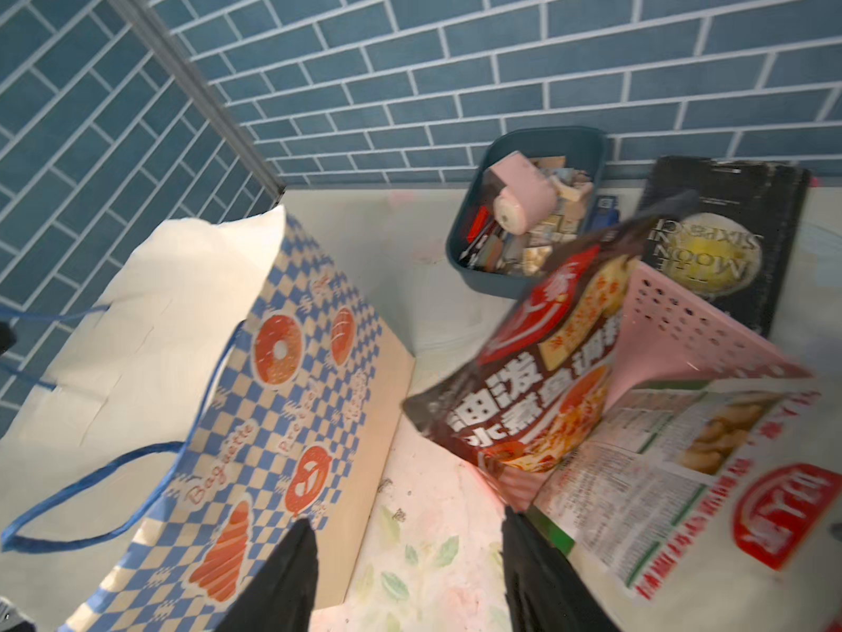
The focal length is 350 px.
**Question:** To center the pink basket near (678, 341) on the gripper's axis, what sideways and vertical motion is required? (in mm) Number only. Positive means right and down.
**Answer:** 284, 87

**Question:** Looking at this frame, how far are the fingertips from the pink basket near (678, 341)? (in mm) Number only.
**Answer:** 396

